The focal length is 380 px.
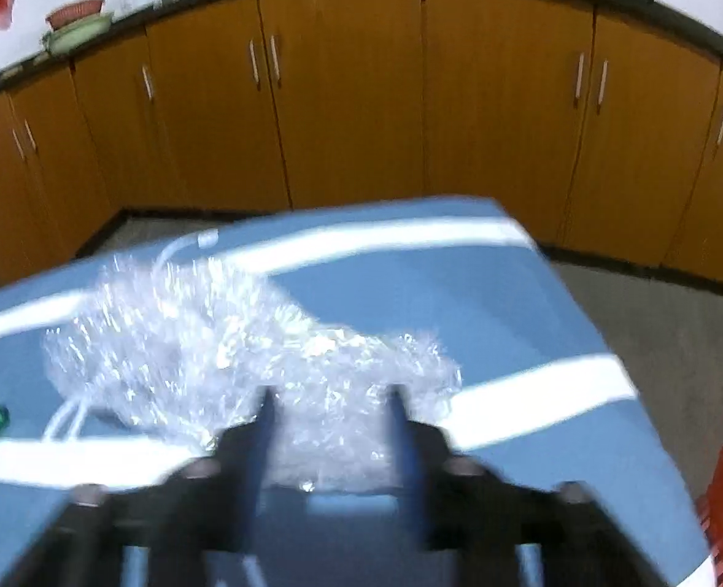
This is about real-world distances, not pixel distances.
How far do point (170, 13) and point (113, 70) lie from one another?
0.305 meters

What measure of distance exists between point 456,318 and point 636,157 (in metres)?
0.876

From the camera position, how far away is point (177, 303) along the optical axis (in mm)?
141

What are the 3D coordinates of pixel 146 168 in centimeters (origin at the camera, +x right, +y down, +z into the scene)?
(-72.3, -43.7, 108.9)

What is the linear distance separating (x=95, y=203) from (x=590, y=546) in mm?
1521

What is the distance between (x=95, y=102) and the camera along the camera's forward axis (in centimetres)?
92.5

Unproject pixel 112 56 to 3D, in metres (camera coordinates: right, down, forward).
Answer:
(-0.747, -0.751, 0.802)

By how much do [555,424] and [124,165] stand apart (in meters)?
1.423

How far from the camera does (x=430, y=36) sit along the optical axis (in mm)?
671

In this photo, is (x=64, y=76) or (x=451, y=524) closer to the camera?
(x=451, y=524)

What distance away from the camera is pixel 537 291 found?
8.41 inches

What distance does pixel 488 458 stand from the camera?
0.144 metres

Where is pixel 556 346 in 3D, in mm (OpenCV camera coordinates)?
(105, 27, 181)

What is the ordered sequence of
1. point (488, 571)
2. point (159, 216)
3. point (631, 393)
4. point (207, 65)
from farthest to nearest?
point (159, 216) → point (207, 65) → point (631, 393) → point (488, 571)

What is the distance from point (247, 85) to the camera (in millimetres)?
836

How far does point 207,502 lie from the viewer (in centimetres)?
6.2

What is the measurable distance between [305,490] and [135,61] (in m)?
1.208

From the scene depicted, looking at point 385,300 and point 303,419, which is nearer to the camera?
point 303,419

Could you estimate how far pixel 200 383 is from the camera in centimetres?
12.9

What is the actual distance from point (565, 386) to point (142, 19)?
121.2 centimetres

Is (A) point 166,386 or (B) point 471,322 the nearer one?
(A) point 166,386

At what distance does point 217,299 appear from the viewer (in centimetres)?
14.2

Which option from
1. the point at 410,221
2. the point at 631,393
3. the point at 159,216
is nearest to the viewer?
the point at 631,393
